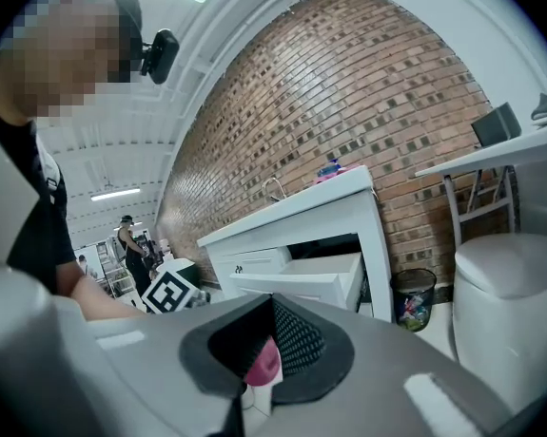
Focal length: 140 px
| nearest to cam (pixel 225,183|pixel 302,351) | pixel 302,351 |
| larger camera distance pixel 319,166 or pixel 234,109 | pixel 234,109 |
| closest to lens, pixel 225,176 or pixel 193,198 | pixel 225,176 |
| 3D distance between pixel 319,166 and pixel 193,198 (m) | 1.92 |
